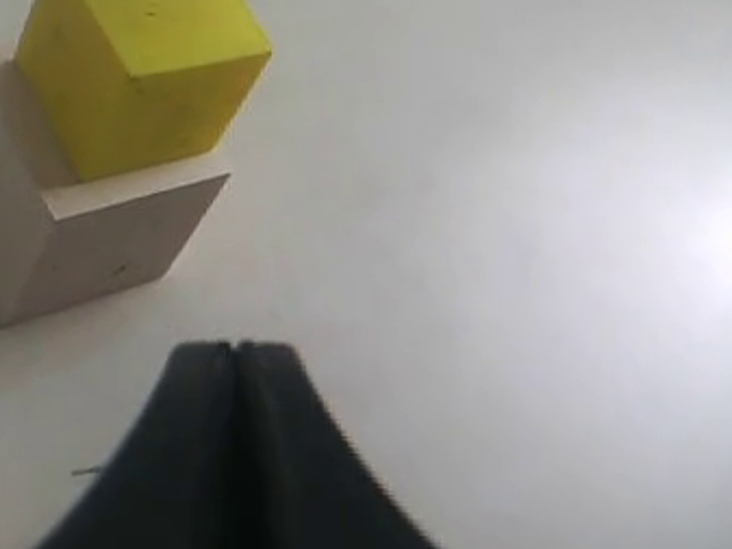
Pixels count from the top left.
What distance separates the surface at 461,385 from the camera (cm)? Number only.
50.6
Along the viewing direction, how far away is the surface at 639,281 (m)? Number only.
0.604
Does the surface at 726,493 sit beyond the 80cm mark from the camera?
No
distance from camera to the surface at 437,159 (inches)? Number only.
23.0
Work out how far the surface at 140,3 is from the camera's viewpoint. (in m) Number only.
0.337
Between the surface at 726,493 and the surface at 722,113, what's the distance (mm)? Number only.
291
